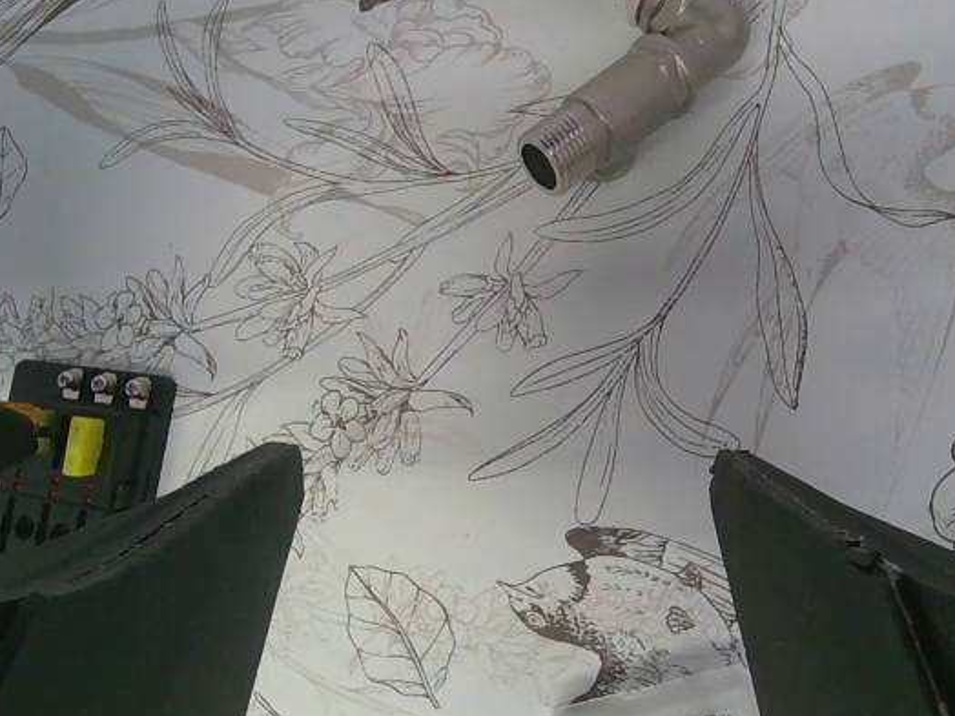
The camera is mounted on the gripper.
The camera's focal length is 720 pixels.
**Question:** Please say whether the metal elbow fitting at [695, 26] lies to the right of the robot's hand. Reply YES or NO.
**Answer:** YES.

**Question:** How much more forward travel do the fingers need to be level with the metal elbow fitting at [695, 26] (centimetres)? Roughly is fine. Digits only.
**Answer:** 13

